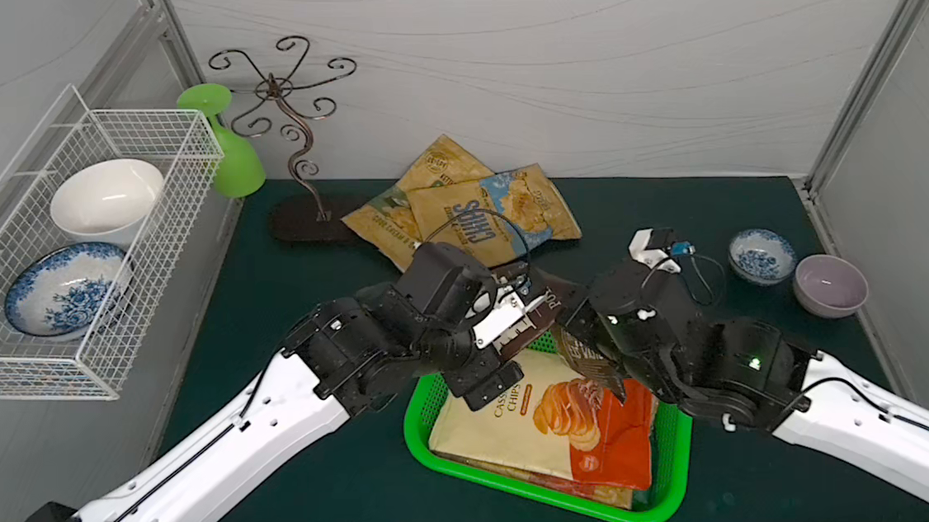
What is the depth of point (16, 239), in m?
0.652
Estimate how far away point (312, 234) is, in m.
1.139
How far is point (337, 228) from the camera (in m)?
1.140
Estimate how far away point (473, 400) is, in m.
0.644
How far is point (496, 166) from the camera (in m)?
1.239
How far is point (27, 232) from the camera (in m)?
0.669
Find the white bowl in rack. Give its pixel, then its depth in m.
(111, 197), 0.730 m
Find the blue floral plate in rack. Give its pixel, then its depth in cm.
(58, 293), 65.8 cm
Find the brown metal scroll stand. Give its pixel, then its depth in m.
(302, 223), 1.150 m
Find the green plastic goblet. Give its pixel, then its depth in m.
(242, 173), 0.977 m
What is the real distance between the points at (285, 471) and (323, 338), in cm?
10.3
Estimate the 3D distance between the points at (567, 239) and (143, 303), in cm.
70.1
